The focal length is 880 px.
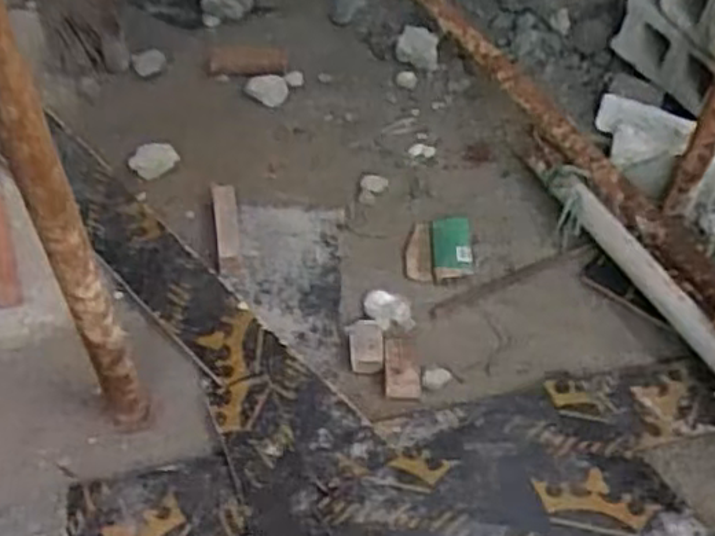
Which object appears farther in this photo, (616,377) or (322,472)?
(616,377)

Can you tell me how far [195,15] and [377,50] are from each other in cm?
37.1

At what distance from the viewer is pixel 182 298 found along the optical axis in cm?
133.0

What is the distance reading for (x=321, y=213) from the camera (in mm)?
1479

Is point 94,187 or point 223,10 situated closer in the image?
point 94,187

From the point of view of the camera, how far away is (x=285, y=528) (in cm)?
111.5

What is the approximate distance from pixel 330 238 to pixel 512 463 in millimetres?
490

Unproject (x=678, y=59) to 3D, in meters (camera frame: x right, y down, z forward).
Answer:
(0.576, -0.374, 1.553)

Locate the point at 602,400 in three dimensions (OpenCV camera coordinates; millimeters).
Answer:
(357, 193, 1266)

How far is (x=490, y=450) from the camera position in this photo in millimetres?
1192

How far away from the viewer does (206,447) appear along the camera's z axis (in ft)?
3.897

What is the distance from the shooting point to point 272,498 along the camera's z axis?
1138mm

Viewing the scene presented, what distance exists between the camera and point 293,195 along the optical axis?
1.494 m

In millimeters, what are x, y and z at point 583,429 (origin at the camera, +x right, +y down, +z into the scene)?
(320, 228, 1229)

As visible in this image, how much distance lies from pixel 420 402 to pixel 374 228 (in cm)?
33.4

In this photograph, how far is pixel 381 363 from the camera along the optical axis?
50.36 inches

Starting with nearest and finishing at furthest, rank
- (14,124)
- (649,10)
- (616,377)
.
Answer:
(14,124) < (616,377) < (649,10)

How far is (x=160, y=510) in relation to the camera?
1.138 m

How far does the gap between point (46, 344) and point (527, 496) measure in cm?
71.8

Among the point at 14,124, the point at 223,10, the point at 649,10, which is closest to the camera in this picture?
the point at 14,124

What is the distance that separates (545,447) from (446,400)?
0.519ft

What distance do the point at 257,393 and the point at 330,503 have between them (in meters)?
0.193
